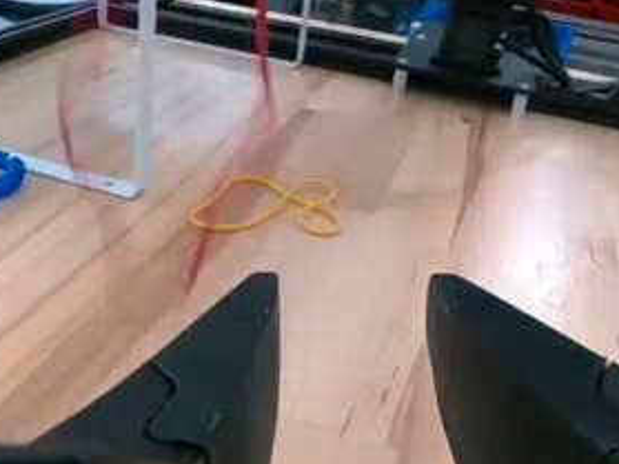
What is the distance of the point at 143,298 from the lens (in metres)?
0.326

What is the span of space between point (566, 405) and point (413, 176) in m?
0.421

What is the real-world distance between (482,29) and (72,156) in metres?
0.376

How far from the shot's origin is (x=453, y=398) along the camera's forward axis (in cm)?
9.5

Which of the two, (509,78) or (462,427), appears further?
(509,78)

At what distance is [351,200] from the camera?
440mm

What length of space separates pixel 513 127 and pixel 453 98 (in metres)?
0.070

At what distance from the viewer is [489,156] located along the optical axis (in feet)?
1.741

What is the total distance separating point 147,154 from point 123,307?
0.366 ft

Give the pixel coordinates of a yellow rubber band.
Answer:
[267, 203]

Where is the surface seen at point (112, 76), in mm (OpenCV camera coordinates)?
(-163, -129, 583)

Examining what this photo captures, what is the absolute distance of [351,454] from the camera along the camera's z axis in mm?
262

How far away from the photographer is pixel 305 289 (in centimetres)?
35.0

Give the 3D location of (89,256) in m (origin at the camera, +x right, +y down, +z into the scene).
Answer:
(-0.107, 0.012, 0.349)

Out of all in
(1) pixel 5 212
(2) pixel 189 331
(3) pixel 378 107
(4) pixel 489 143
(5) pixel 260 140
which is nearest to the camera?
(2) pixel 189 331

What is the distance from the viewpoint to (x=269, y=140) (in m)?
0.505

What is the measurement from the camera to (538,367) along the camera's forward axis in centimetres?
7.5

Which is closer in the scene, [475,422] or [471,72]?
[475,422]
